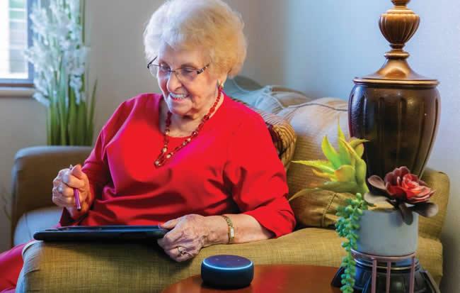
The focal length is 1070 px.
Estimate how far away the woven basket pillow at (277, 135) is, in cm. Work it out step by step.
Endpoints: (232, 97), (286, 169)
Physical span ≈ 20.9 cm
Span in pixels = √((286 − 232)² + (169 − 97)²) = 90 px
Depth = focal length × physical span ÷ span in pixels = 1070 × 20.9 ÷ 90 = 248.5 cm
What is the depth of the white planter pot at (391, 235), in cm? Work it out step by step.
Endpoints: (358, 232), (418, 232)
Physical span ≈ 10.4 cm
Span in pixels = 418 − 358 = 60 px
Depth = focal length × physical span ÷ span in pixels = 1070 × 10.4 ÷ 60 = 185.5 cm
